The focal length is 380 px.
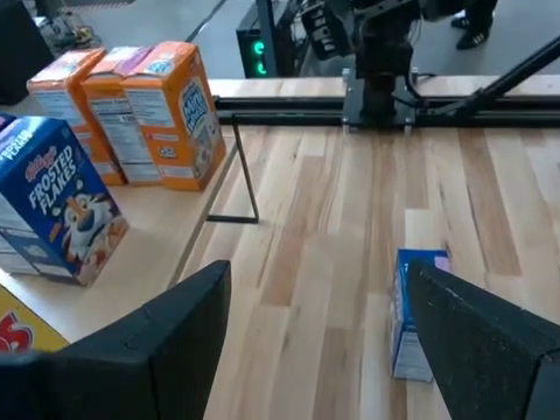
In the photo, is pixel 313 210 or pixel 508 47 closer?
pixel 313 210

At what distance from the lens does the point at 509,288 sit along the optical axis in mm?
424

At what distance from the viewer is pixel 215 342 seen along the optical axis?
0.09 metres

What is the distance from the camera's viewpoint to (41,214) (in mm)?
271

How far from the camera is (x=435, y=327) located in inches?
3.46

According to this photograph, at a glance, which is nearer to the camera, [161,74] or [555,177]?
[161,74]

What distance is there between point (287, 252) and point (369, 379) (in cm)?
19.1

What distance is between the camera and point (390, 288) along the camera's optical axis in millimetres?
446

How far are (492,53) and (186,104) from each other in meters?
2.79

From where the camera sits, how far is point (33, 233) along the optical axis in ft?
0.89

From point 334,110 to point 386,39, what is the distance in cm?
18.3

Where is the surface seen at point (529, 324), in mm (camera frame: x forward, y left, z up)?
(66, -45, -21)

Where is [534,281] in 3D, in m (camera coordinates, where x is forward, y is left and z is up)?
(0.426, -0.295, -0.083)

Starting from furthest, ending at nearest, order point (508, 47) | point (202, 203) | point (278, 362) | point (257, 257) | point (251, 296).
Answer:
point (508, 47) > point (257, 257) > point (251, 296) > point (278, 362) > point (202, 203)

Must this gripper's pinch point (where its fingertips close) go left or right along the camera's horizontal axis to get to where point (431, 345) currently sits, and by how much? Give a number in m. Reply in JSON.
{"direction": "right", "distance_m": 0.024}

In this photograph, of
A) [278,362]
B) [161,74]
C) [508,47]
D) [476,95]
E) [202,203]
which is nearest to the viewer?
[161,74]

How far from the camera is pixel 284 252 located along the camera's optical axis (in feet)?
1.66

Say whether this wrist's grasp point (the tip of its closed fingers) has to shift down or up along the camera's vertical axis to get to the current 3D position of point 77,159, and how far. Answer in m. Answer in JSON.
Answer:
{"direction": "up", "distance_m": 0.059}

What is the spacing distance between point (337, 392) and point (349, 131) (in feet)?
1.49

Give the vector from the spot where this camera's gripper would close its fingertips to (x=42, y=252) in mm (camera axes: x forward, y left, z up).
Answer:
(182, 194, -13)

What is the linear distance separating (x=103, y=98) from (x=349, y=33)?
228mm

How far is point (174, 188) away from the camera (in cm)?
39.1

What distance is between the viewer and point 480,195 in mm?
531

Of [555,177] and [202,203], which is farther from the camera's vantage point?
[555,177]

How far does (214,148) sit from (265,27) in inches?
59.32

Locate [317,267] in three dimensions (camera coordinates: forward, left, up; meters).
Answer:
(0.481, -0.048, -0.074)

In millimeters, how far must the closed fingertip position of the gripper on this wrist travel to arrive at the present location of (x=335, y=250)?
394
